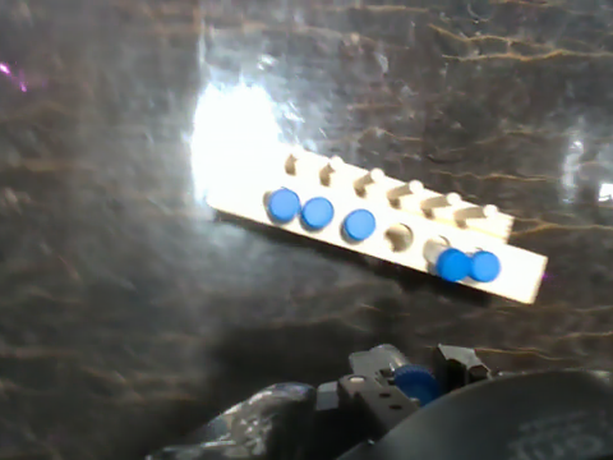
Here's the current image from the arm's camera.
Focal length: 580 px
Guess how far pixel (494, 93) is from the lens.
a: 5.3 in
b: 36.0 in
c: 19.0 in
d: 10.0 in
c
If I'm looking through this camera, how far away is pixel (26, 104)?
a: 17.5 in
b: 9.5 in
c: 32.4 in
a
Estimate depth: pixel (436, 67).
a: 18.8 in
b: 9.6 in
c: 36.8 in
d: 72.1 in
a
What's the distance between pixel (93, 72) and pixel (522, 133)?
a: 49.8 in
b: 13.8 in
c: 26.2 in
b
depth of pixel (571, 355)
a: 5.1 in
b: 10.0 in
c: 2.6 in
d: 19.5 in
d
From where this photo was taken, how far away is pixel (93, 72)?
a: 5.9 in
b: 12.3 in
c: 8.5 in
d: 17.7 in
d
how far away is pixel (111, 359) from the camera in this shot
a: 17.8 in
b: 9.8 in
a
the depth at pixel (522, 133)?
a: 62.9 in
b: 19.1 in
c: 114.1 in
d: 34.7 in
b
